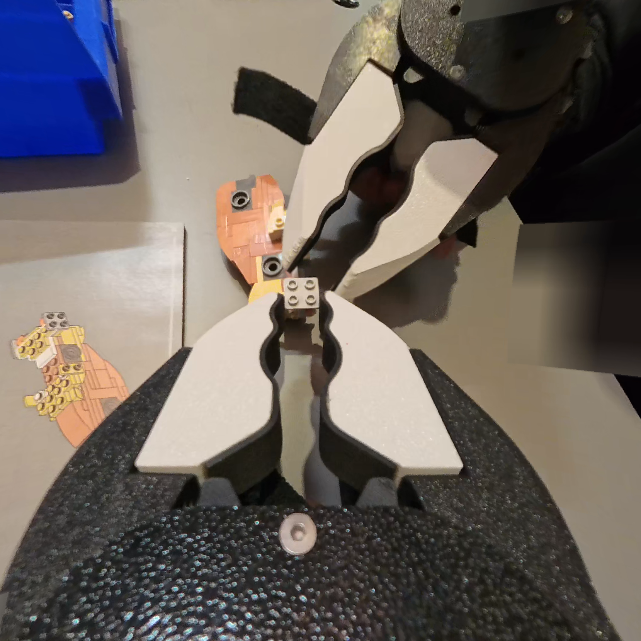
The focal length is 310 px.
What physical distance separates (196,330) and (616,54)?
346 mm

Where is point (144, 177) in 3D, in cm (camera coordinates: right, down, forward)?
(-11.9, -9.7, 20.3)

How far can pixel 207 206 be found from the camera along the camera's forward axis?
20.4cm

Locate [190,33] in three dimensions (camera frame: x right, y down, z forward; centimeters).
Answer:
(-12.2, -26.8, 28.3)

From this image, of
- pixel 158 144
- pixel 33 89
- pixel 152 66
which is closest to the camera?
pixel 33 89

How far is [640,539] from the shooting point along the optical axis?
0.175 metres

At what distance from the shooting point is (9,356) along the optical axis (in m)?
0.139

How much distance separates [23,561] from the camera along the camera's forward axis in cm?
4.6

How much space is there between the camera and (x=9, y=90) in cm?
15.4

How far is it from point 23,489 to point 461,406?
0.168 m

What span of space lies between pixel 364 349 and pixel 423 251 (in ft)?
0.228

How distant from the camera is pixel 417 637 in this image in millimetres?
40

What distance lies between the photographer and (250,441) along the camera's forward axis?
6.6cm

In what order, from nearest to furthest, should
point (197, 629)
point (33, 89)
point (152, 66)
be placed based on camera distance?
1. point (197, 629)
2. point (33, 89)
3. point (152, 66)

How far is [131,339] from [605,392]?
28.8 centimetres

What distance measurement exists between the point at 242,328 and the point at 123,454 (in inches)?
1.92

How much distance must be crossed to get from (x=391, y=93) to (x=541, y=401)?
190 millimetres

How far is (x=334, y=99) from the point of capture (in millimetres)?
135

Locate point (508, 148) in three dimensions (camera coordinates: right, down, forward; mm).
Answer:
(78, -72, 136)

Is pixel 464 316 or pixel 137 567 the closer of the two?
pixel 137 567

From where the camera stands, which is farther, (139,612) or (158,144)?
(158,144)

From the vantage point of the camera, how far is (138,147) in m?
0.212
